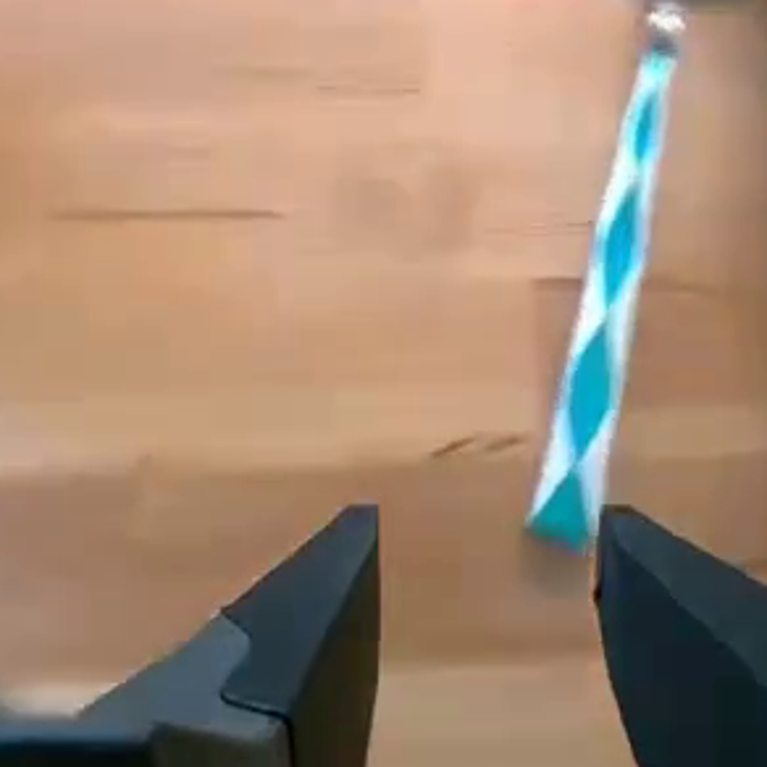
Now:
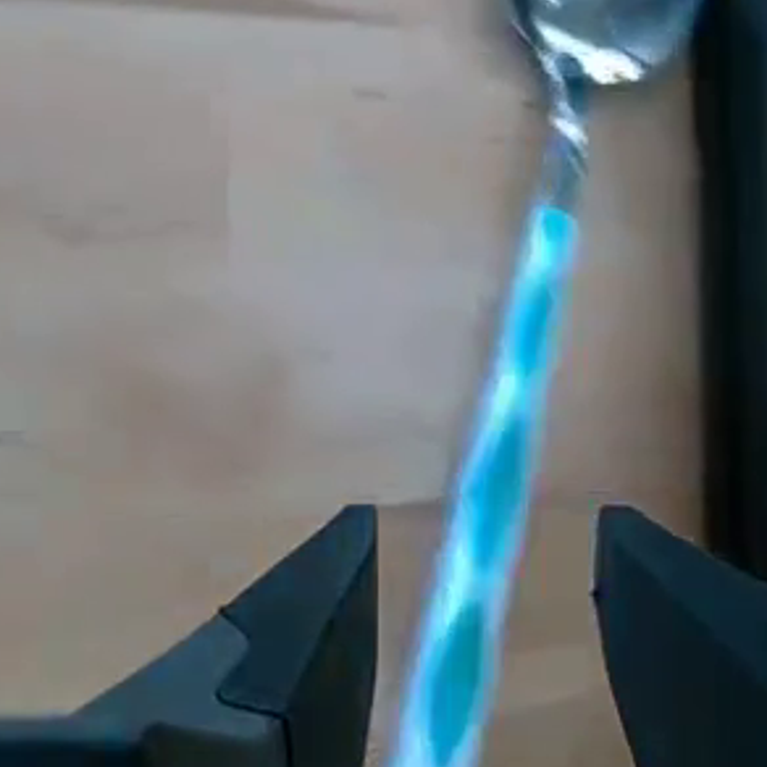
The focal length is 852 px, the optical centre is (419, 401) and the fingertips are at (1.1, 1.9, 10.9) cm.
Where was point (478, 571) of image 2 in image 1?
[607, 303]
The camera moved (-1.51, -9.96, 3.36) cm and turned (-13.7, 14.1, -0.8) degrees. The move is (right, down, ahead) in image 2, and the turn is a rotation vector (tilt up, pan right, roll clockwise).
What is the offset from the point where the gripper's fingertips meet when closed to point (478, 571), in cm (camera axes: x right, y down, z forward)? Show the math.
Match in image 1: (607, 303)
Lens distortion: small
Corrected for the turn = (607, 303) rotated by (13.7, -14.1, 0.8) degrees = (401, 92)
Parallax in y = 92 - 571 = -479 px
Pixels from centre = 92 - 401 = -309 px
Depth = (focal length * move down - pixels from centre * move ahead) / parallax = (852 * (-9.96) - (-309) * 3.36) / (-479) = (-8485.92 - (-1038.24)) / (-479) = -7447.68 / (-479) = 15.5 cm
Right of the camera = (x - centre x) * depth / focal length = (478 - 419) * 15.5 / 852 = 1.1 cm
Down from the camera = (y - centre y) * depth / focal length = (571 - 401) * 15.5 / 852 = 3.1 cm
From the fingertips = (right, down, depth) - fingertips = (1.1, 3.1, 15.5) - (1.1, 1.9, 10.9) = (0.0, 1.2, 4.6) cm
Would the fingertips close on that exact spot? no
